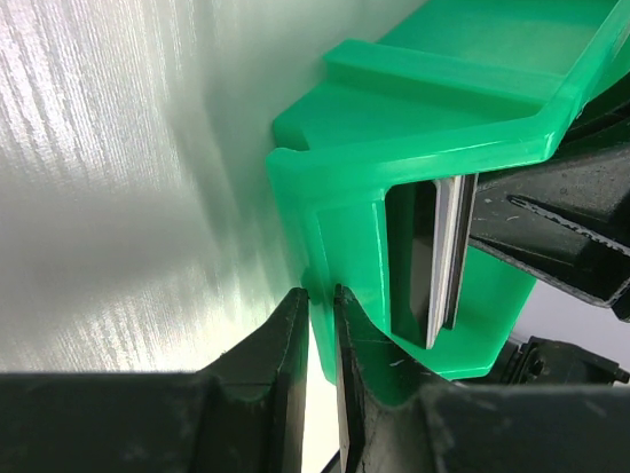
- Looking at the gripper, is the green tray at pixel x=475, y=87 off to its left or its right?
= right
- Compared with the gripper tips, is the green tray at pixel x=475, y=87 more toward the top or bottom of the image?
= top
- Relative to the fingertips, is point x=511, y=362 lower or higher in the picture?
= lower
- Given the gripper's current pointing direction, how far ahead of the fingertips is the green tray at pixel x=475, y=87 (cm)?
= 2.6
